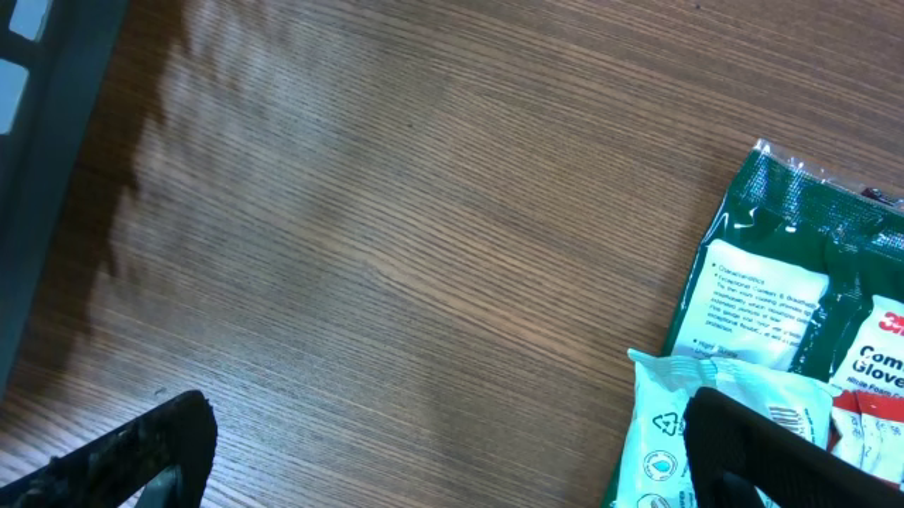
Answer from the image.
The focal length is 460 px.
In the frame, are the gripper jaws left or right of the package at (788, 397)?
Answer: left
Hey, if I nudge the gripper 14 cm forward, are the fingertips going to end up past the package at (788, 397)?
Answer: Yes.
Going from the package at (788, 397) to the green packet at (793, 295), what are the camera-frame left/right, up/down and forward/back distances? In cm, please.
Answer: 1.3 right / 4.0 up / 1.5 forward
